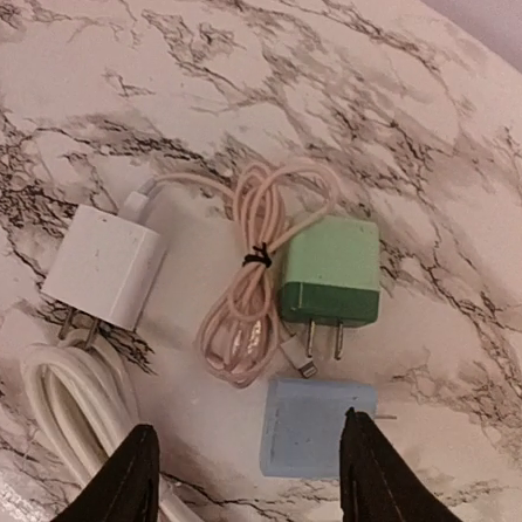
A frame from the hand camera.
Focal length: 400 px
Horizontally in the image, which side of the gripper is the green charger located at (331, 261) on? right
Considering only the vertical axis of the image, is the green charger located at (331, 261) down or up from the blue charger located at (306, 410)? up
The blue charger located at (306, 410) to the right of the gripper? yes
